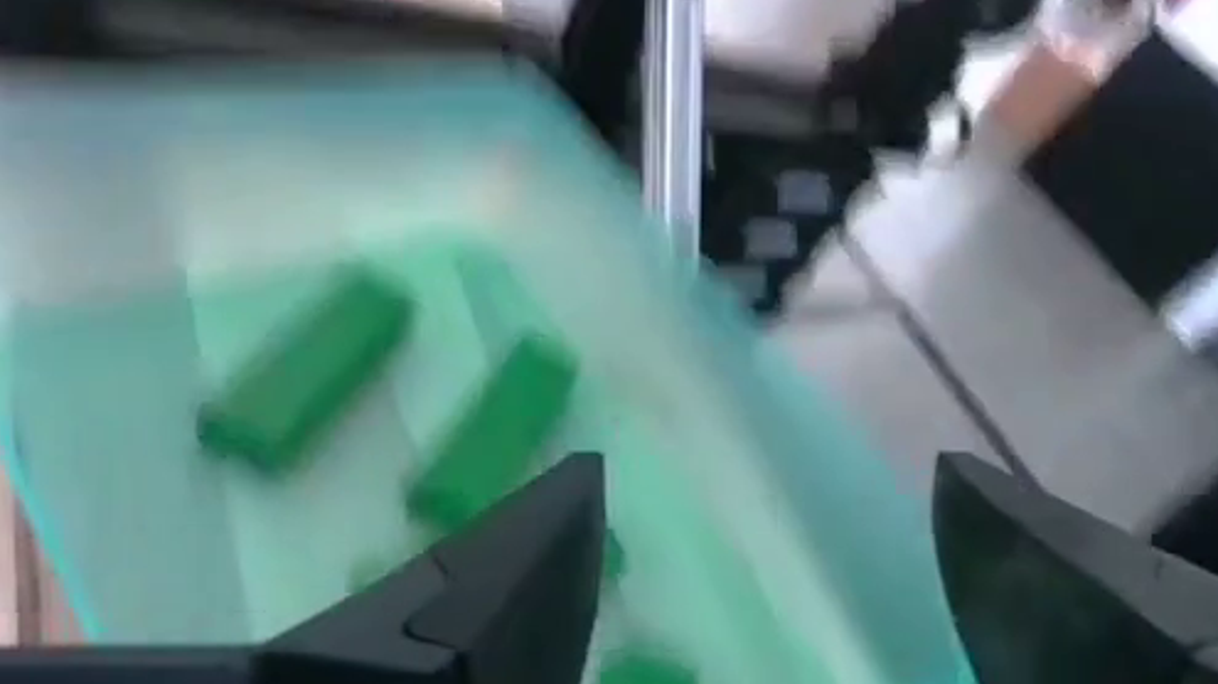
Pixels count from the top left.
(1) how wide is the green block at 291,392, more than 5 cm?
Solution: no
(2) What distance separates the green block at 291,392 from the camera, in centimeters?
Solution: 23.2 cm
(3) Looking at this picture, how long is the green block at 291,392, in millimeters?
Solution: 75 mm
